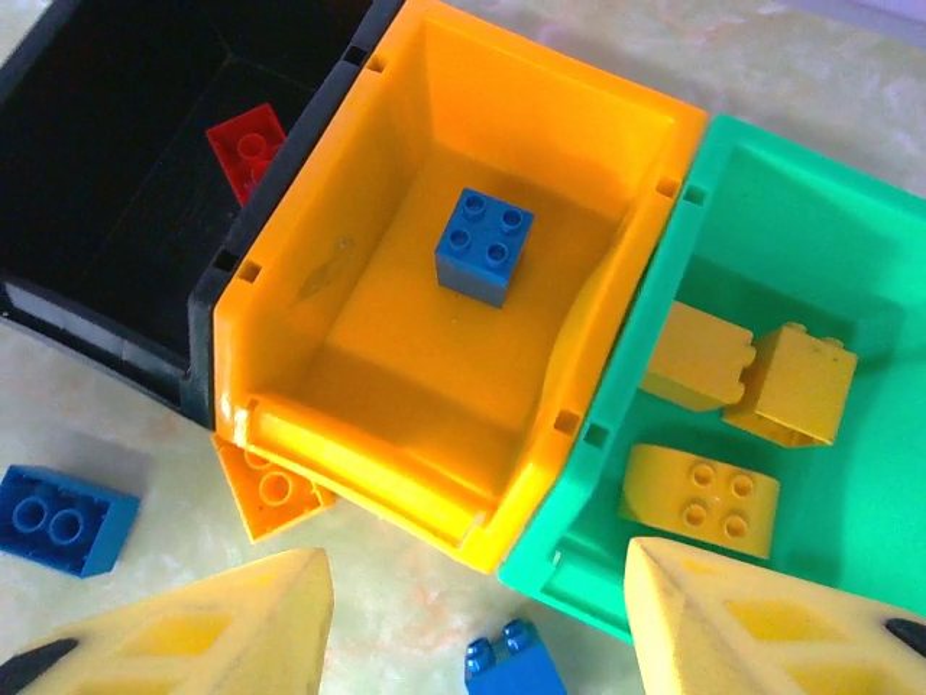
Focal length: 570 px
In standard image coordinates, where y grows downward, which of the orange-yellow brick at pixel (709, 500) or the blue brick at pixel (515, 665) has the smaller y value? The orange-yellow brick.
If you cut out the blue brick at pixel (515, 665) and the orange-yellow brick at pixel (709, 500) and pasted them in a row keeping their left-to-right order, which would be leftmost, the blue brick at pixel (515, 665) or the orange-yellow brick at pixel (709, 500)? The blue brick.
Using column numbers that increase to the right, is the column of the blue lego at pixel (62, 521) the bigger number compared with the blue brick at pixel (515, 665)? No.
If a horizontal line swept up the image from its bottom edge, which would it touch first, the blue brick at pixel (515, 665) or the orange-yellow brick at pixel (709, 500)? The blue brick.
